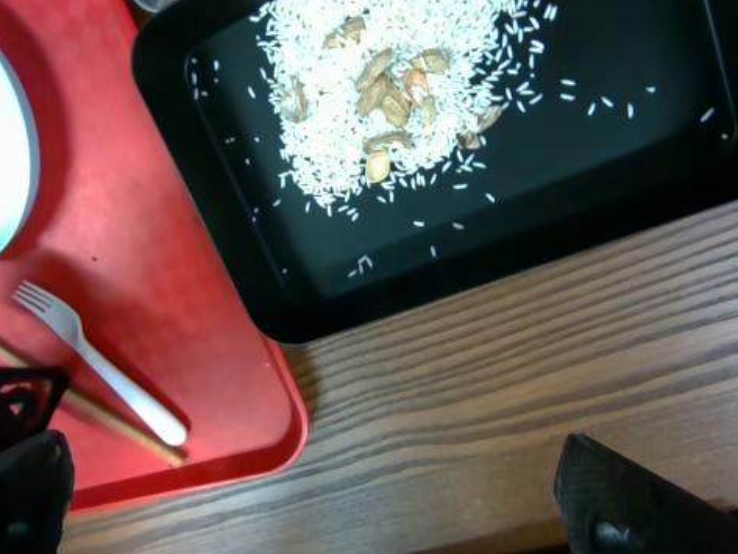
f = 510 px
1. For the next grasp on the white fork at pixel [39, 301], shift left or shift right?
left
2. distance camera the wooden stick
Report lengths in meters.
0.381
3. What is the distance between the camera and the white fork? Report lengths in meters.
0.361
4. Find the left/right offset of the wooden stick relative to the tips of the gripper. Report lengths in meters. Use signs: + is right.
-0.146
